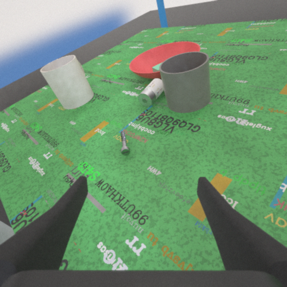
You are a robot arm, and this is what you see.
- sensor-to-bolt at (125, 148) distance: 309 millimetres
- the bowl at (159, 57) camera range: 561 millimetres
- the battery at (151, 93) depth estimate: 392 millimetres
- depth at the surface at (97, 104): 484 millimetres
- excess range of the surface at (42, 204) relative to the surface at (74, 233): 50 millimetres
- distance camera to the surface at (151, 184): 263 millimetres
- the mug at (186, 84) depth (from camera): 319 millimetres
